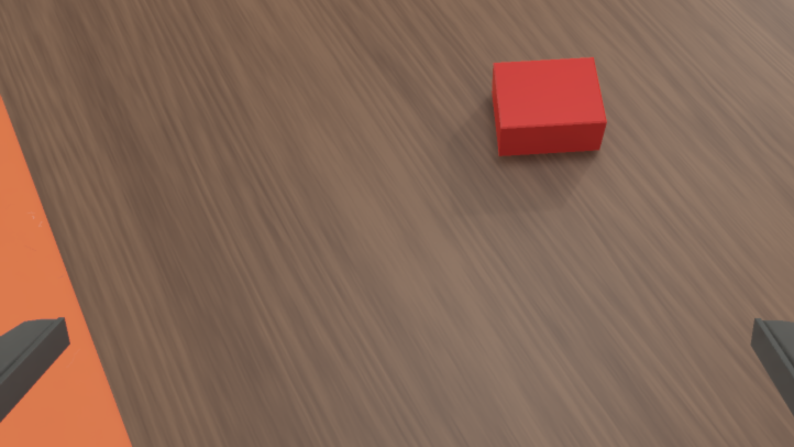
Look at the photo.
Is the closest approach of the TCP's axis to the block within 2.2 cm? -> no
With respect to the gripper, is the spot at (63, 231) located on the left or on the right? -> left
Along the direction of approach, how far does the block lie ahead of the tips? -> about 21 cm
If the gripper were to line up with the spot at (265, 85), would it shift left or right? -> left
Give the depth of the spot at (63, 231) relative to the camera. -> about 32 cm
